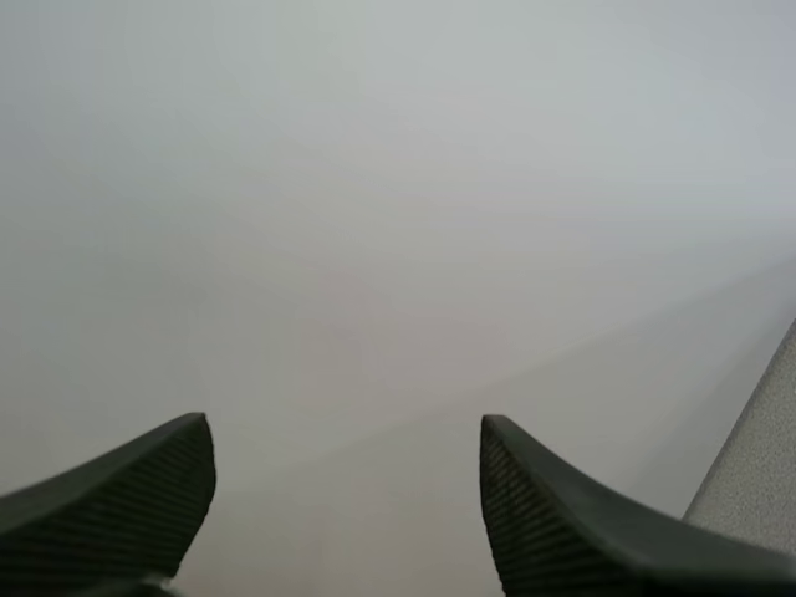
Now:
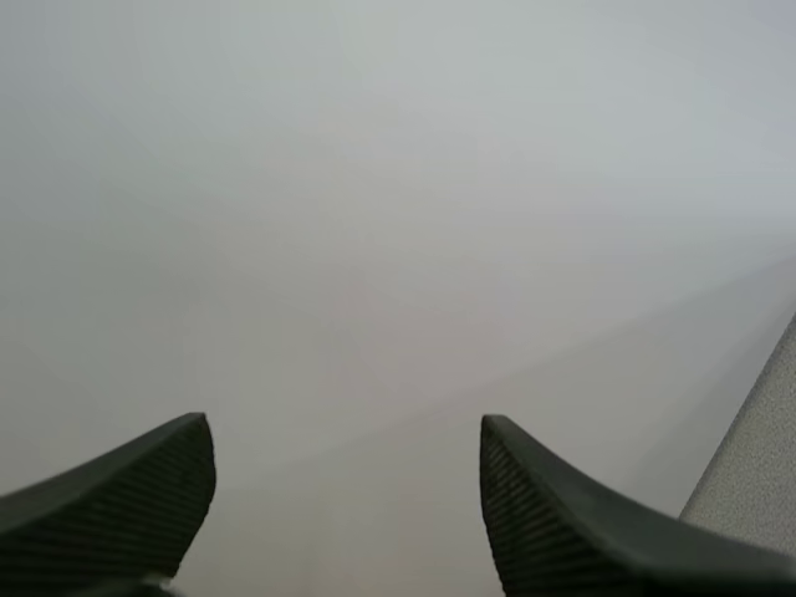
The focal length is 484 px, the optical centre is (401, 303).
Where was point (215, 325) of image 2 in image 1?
[216, 327]
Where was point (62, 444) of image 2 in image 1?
[64, 446]
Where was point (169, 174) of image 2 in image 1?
[169, 177]
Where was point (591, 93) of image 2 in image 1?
[590, 93]
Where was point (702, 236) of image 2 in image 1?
[703, 236]
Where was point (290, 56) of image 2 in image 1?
[288, 58]
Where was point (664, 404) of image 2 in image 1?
[666, 405]
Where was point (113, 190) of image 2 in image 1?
[114, 193]
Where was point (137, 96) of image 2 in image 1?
[137, 99]
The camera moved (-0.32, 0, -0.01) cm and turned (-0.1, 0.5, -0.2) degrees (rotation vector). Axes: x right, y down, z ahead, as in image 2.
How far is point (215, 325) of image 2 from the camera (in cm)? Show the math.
In image 1: (216, 327)
Lens distortion: small
With the camera's turn undone = (216, 327) rotated by (0.1, -0.5, 0.2) degrees = (211, 326)
Shift in x = 211 - 215 = -4 px, too small to triangulate
Depth ~ 34.6 cm
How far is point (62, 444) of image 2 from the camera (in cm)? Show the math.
In image 1: (64, 446)
Lens distortion: small
With the camera's turn undone = (64, 446) rotated by (0.1, -0.5, 0.2) degrees = (57, 445)
Shift in x = 57 - 62 = -5 px, too small to triangulate
Depth ~ 36.0 cm
